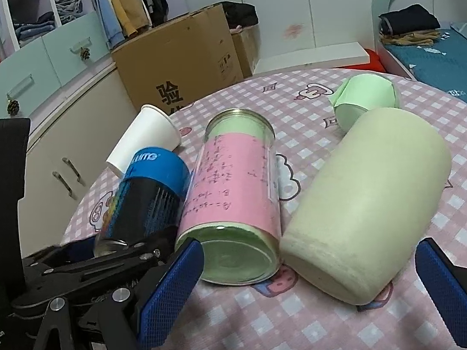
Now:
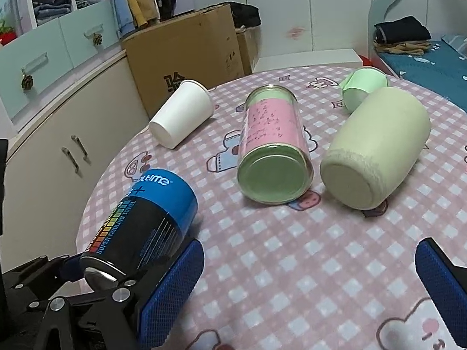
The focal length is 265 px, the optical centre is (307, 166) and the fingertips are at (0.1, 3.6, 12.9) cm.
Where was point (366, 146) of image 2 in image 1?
[340, 225]
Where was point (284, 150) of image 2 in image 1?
[231, 232]
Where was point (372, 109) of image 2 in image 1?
[360, 147]
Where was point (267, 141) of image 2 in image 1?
[207, 217]
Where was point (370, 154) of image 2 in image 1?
[343, 240]
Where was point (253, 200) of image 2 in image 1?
[207, 280]
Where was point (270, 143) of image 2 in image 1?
[210, 222]
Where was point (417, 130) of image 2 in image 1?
[429, 173]
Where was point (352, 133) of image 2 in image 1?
[326, 196]
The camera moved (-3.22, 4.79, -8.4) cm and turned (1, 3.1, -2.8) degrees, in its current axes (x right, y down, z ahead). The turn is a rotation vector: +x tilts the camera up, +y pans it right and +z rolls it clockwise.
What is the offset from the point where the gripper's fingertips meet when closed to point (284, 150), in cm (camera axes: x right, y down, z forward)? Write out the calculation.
In image 1: (231, 232)
Lens distortion: small
Corrected for the turn = (231, 232) rotated by (-1, -3.1, 2.8) degrees = (212, 234)
Disparity in y = 234 - 150 = 84 px
Pixels from centre = 234 - 166 = 68 px
Depth = (focal length × move down - pixels from centre × move ahead) / disparity = (265 × 4.79 - 68 × (-8.4)) / 84 = (1269.35 - (-571.2)) / 84 = 1840.55 / 84 = 21.9 cm
Right of the camera = (x - centre x) × depth / focal length = (284 - 307) × 21.9 / 265 = -1.9 cm
Down from the camera = (y - centre y) × depth / focal length = (150 - 166) × 21.9 / 265 = -1.3 cm
Offset = (right, down, depth) - fingertips = (-1.9, -1.3, 21.9) - (0.1, 3.6, 12.9) = (-2.0, -4.9, 9.0) cm
Between the fingers? no
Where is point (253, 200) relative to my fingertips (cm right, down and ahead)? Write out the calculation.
In image 1: (207, 280)
Lens distortion: too large to triangulate
Estimated depth ≈ 24.0 cm
Right of the camera = (x - centre x) × depth / focal length = (253 - 307) × 24.0 / 265 = -4.9 cm
Down from the camera = (y - centre y) × depth / focal length = (200 - 166) × 24.0 / 265 = 3.1 cm
Offset = (right, down, depth) - fingertips = (-4.9, 3.1, 24.0) - (0.1, 3.6, 12.9) = (-5.0, -0.5, 11.1) cm
Between the fingers? no
